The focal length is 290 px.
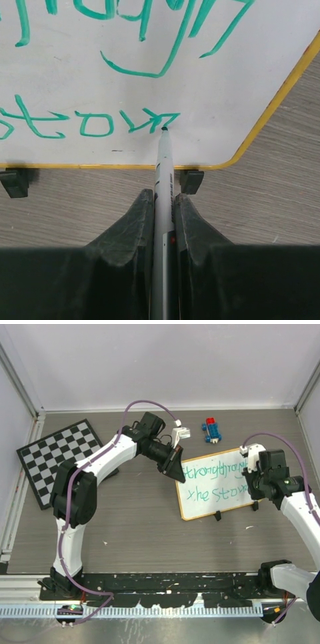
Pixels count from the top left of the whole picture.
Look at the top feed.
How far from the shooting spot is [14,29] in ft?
0.386

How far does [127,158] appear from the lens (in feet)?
0.723

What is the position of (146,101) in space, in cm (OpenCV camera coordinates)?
(-0.7, -3.2, 16.0)

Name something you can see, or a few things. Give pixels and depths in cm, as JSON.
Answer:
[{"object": "grey marker", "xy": [163, 166], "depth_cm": 15.3}, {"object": "board", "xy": [59, 80], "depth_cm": 14.4}]

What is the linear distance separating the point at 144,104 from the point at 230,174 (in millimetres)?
142

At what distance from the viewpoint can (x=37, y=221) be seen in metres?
0.264

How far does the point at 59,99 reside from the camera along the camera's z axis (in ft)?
0.515

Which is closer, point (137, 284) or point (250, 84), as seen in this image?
point (137, 284)

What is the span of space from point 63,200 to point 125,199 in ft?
0.181

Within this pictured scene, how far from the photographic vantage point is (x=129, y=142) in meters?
0.199

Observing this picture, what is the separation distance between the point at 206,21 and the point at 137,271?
0.098m

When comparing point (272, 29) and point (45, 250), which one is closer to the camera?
point (45, 250)

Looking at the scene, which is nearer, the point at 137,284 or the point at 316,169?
the point at 137,284

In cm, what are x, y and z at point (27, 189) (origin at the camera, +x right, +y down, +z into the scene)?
(-10.7, 2.4, 23.6)

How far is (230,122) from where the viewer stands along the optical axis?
0.590ft

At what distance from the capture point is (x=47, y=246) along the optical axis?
270 millimetres

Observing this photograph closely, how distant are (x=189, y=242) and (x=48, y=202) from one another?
210 millimetres

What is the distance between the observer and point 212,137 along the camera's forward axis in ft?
0.643
